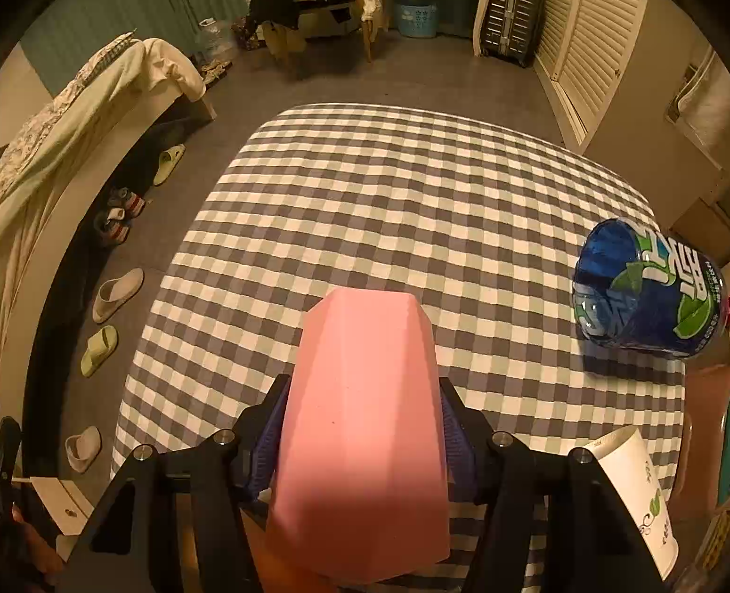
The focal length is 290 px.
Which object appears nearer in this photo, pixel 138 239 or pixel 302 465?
pixel 302 465

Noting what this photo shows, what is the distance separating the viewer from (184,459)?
62 mm

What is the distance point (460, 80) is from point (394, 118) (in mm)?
1406

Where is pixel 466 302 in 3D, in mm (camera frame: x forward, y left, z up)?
(146, -53, -3)

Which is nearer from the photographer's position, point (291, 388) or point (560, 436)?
point (291, 388)

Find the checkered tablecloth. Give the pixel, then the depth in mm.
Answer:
(411,188), 177 mm

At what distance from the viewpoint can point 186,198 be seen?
903mm

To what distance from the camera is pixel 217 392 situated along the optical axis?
0.136 m

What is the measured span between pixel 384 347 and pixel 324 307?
2.7cm

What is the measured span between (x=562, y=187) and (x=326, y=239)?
18.1 centimetres

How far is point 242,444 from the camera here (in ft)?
0.224

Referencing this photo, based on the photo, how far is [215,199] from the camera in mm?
191

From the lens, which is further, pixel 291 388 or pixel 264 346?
pixel 264 346

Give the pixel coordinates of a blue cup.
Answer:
[646, 292]

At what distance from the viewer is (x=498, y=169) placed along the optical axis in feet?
0.593

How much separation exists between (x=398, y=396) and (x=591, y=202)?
21.6 centimetres

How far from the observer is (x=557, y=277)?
0.484ft

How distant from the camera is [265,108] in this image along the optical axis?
1102mm

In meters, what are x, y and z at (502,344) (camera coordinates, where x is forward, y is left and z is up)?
(0.136, -0.070, -0.024)
